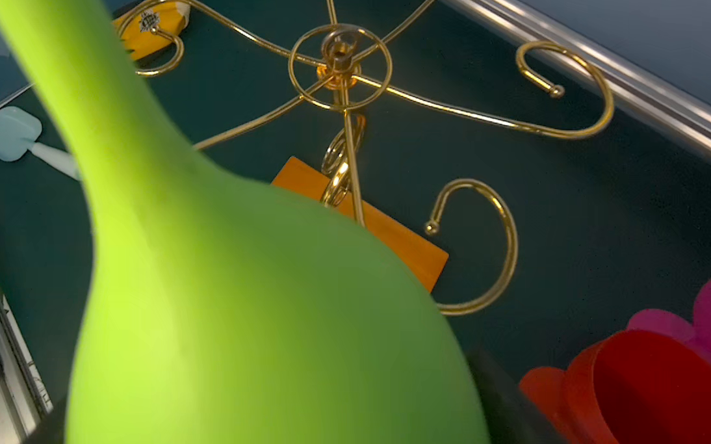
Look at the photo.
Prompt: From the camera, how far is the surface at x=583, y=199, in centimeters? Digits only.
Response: 57.8

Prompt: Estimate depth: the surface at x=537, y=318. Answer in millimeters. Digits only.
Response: 523

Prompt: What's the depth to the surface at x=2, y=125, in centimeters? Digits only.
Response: 55.8

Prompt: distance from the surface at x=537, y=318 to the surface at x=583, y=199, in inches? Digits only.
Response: 6.1

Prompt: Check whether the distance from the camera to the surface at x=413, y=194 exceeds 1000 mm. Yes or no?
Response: No

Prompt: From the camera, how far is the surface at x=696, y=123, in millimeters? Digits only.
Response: 531

